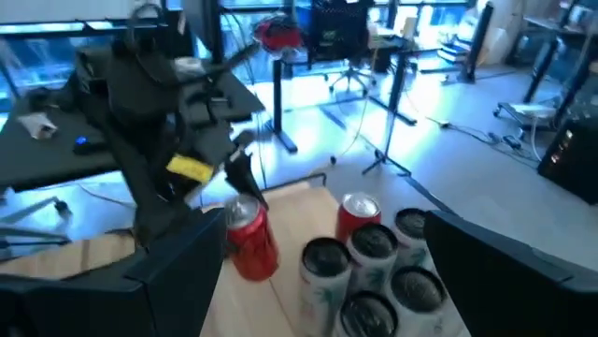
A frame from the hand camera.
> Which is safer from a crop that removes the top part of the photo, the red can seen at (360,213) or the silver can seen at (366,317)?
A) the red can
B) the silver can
B
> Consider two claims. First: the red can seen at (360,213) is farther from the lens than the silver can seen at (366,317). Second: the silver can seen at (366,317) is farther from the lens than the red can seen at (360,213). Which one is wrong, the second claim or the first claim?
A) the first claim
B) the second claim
B
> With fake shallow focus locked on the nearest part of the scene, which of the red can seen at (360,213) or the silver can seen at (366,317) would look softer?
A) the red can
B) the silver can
A
